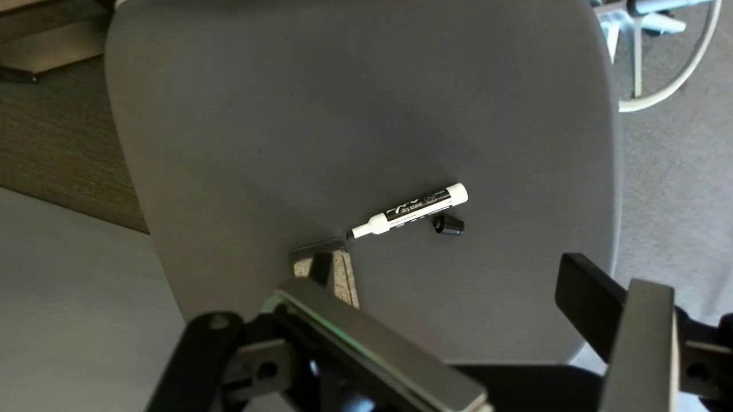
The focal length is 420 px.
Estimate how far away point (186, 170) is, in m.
0.337
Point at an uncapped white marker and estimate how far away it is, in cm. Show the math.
Position in the image: (409, 213)
Endpoints: (346, 235), (466, 190)
Size in pixels = sqrt((466 - 346)**2 + (235 - 190)**2) = 128 px
Actual size ~ 12.2 cm
Depth = focal length * actual size / size in pixels = 420 * 12.2 / 128 = 40.0 cm
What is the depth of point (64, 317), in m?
0.635
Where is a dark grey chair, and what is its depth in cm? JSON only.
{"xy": [366, 115], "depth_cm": 35.5}
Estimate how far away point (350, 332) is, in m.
0.092
